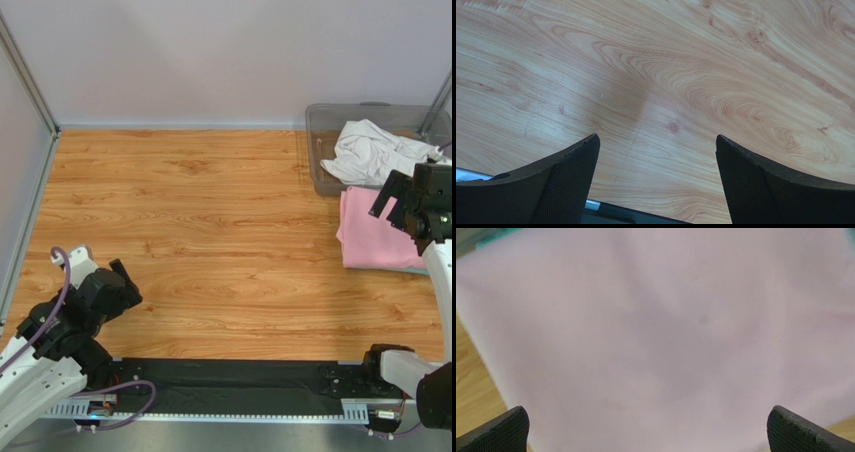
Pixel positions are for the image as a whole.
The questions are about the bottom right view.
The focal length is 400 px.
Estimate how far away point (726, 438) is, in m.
0.253
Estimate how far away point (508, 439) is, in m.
0.126
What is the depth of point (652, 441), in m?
0.264
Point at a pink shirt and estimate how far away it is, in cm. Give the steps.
Position in the image: (647, 449)
Endpoints: (503, 398), (853, 250)
Size in pixels = sqrt((853 - 503)^2 + (398 - 250)^2) = 380 px
True size: about 23.2 cm
Depth = focal length * true size / size in pixels = 400 * 23.2 / 380 = 24.4 cm
